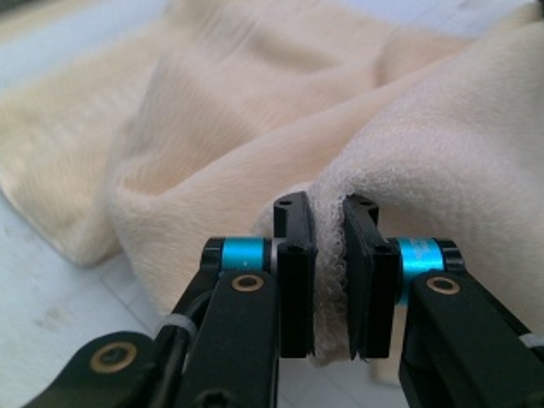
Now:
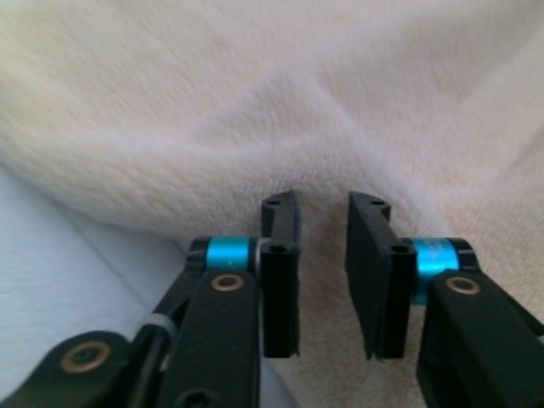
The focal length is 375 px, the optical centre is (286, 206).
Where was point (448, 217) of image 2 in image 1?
hidden
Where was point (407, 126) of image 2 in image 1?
hidden
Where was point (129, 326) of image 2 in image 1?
hidden
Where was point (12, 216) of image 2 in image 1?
[83, 301]
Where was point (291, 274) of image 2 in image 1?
on the gripper
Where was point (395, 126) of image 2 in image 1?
hidden
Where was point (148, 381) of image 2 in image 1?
on the gripper
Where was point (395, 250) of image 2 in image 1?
on the gripper
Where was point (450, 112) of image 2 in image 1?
hidden
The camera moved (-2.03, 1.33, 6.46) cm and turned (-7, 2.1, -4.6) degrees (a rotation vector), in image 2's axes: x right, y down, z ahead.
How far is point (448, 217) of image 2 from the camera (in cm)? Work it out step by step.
Same point in image 1: hidden, so can't triangulate
Depth by eye ≈ 12.7 cm
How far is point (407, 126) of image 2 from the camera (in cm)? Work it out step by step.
Same point in image 1: hidden, so can't triangulate
Depth by eye ≈ 16.1 cm
